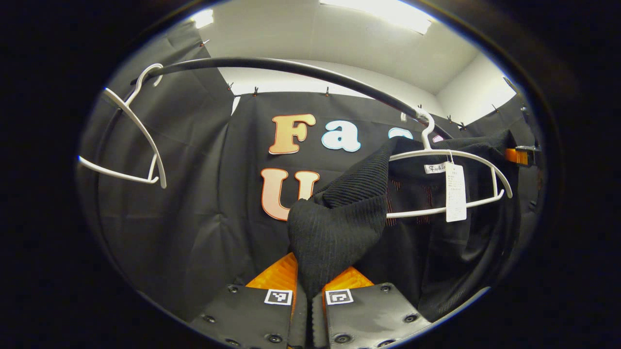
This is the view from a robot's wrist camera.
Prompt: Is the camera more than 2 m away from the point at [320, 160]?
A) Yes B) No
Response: B

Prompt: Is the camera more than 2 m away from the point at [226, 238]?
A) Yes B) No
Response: B

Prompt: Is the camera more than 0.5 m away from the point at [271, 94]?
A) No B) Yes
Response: B

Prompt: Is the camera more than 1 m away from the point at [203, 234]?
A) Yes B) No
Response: B

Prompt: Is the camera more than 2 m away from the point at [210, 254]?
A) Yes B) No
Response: B

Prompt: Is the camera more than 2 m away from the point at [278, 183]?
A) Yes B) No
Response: B

